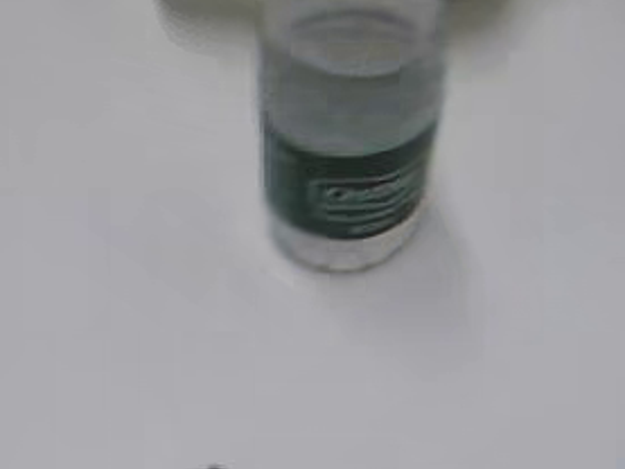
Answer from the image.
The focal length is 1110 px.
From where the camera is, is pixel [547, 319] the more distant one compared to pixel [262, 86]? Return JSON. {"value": true}
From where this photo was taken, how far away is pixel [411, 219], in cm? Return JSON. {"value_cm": 40.6}
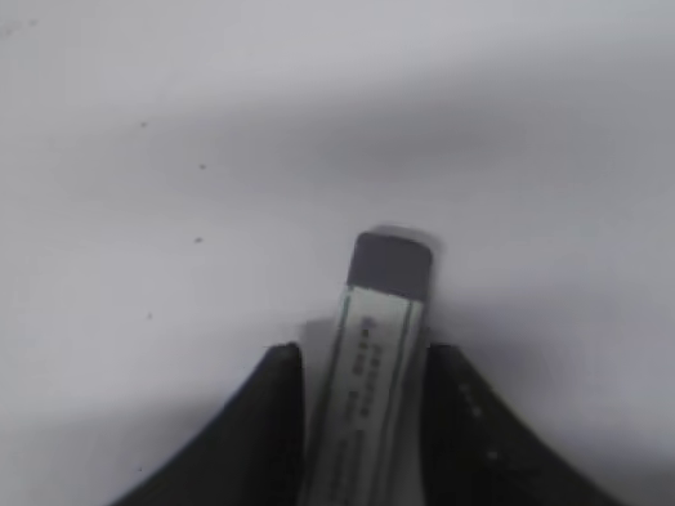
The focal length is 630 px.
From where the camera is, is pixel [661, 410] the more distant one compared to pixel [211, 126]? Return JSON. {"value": false}
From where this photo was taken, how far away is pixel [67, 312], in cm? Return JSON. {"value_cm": 14.4}
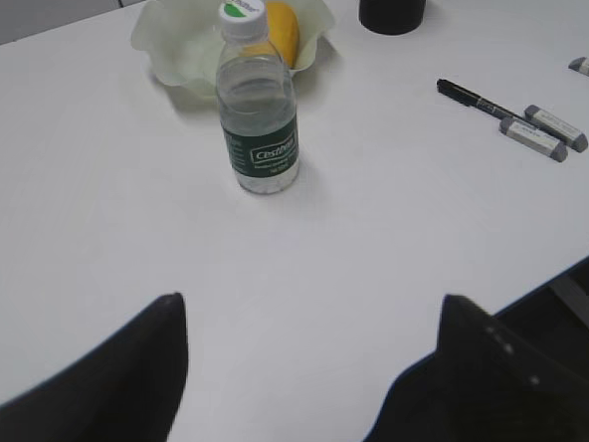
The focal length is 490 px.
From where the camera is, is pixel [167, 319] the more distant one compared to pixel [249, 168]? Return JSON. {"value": false}
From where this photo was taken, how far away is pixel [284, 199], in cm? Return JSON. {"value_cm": 43.8}
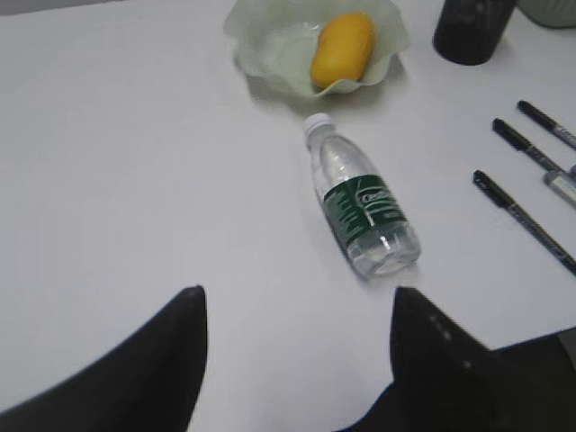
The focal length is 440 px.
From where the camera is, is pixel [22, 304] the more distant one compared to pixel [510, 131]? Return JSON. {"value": false}
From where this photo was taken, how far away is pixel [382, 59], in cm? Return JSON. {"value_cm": 49.7}
